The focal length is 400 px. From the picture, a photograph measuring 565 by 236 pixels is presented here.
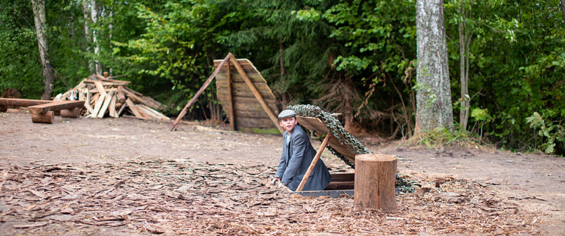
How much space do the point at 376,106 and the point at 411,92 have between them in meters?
1.06

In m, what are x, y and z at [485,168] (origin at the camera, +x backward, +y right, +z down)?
(-7.09, 3.58, 0.89)

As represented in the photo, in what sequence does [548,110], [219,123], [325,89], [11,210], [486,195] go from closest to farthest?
[11,210] < [486,195] < [548,110] < [325,89] < [219,123]

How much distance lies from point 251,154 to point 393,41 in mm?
5393

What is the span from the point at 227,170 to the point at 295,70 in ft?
20.4

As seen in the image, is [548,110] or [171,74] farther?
[171,74]

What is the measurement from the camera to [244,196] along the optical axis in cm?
513

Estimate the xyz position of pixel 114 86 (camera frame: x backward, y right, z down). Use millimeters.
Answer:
(-14555, -6060, -1133)

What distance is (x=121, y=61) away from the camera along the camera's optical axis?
15.3 meters

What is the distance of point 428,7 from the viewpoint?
9.38 metres

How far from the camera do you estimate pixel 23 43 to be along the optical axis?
16219 millimetres

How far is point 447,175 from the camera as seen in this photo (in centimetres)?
662

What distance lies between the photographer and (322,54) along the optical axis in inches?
455

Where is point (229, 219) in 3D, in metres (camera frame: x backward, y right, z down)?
(-4.04, -0.53, 1.01)

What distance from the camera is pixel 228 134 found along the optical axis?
11.3 meters

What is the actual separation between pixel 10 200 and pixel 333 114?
3618mm

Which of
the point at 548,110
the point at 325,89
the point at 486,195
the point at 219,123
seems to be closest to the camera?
the point at 486,195

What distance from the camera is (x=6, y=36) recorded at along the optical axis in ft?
49.5

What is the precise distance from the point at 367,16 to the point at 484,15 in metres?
2.90

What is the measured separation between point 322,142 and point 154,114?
9.75 metres

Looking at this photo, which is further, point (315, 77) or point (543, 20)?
point (315, 77)

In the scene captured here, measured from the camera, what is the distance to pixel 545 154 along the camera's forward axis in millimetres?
8938

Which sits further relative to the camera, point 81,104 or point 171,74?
point 171,74
